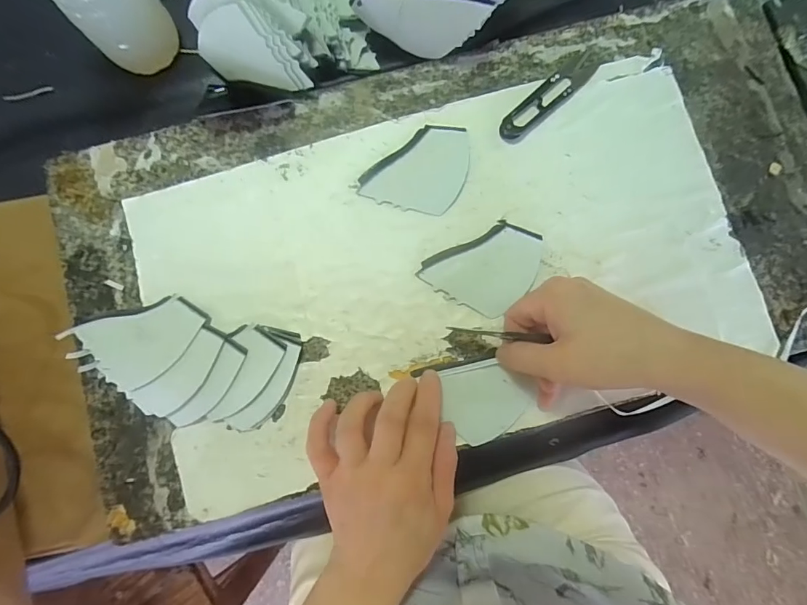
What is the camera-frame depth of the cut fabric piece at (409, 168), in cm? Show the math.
Opposite edges: (357, 180), (466, 180)
Actual size across the view ≈ 8.6 cm
Size in the image = 466 − 357 = 109 px
Focal length ≈ 430 px
Distance = focal length × actual size ÷ size in the image = 430 × 8.6 ÷ 109 = 33.9 cm
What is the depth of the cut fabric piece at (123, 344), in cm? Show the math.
Opposite edges: (67, 357), (206, 315)
Actual size across the view ≈ 10.8 cm
Size in the image = √((206 − 67)² + (357 − 315)²) = 145 px
Distance = focal length × actual size ÷ size in the image = 430 × 10.8 ÷ 145 = 32.0 cm
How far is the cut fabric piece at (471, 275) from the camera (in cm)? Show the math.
Opposite edges: (436, 253), (521, 297)
Actual size across the view ≈ 7.3 cm
Size in the image = √((521 − 436)² + (297 − 253)²) = 96 px
Distance = focal length × actual size ÷ size in the image = 430 × 7.3 ÷ 96 = 32.7 cm
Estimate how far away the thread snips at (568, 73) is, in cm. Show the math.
Opposite edges: (499, 135), (593, 53)
Actual size across the view ≈ 9.9 cm
Size in the image = √((593 − 499)² + (135 − 53)²) = 125 px
Distance = focal length × actual size ÷ size in the image = 430 × 9.9 ÷ 125 = 34.1 cm
